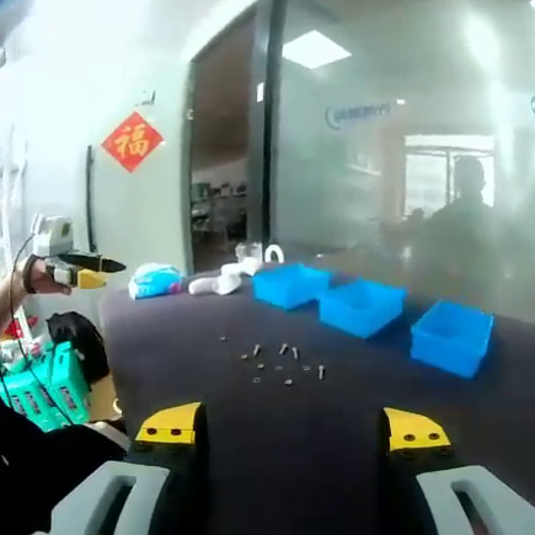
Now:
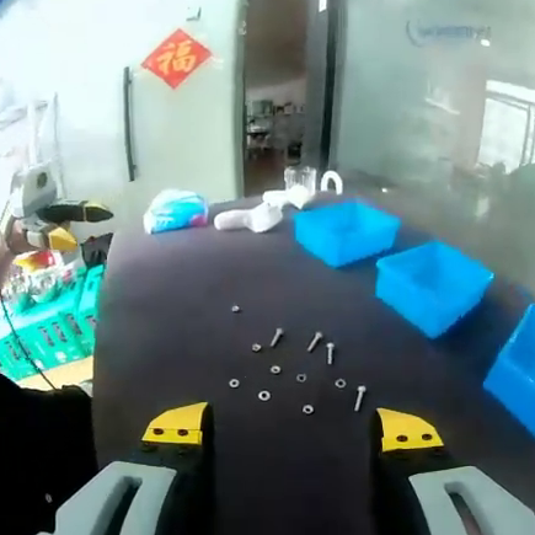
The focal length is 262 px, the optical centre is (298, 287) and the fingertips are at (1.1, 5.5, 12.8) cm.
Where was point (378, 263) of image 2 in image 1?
[317, 296]
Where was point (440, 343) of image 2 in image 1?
[373, 340]
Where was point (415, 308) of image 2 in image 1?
[348, 320]
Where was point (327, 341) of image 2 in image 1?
[292, 346]
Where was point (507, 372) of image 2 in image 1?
[424, 340]
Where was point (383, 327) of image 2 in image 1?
[328, 338]
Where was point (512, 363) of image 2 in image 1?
[426, 333]
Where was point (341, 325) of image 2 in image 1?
[298, 340]
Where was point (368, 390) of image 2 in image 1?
[326, 369]
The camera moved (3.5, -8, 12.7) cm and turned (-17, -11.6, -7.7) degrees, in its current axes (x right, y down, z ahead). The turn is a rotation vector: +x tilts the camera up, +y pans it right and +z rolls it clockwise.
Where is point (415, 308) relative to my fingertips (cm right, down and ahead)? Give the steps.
Match in image 1: (348, 320)
Lens distortion: small
Without the rotation = (348, 320) rotated by (17, 11.6, 7.7) degrees = (407, 252)
Parallax in y = 252 - 308 = -56 px
Pixels from centre = 252 - 287 = -35 px
Depth = (focal length * move down - pixels from centre * move ahead) / parallax = (262 * (-8) - (-35) * 12.7) / (-56) = (-2096 - (-444.5)) / (-56) = -1651.5 / (-56) = 29.5 cm
Right of the camera ~ 14.2 cm
Down from the camera ~ 2.5 cm
From the fingertips = (right, down, depth) - fingertips = (14.2, 2.5, 29.5) - (1.1, 5.5, 12.8) = (13.1, -3.0, 16.7) cm
Between the fingers? no
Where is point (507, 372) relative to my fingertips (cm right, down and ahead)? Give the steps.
Match in image 1: (424, 340)
Lens distortion: too large to triangulate
Depth by eye ~ 18.9 cm
Right of the camera ~ 20.9 cm
Down from the camera ~ 8.5 cm
From the fingertips = (right, down, depth) - fingertips = (20.9, 8.5, 18.9) - (1.1, 5.5, 12.8) = (19.8, 3.0, 6.1) cm
Between the fingers? no
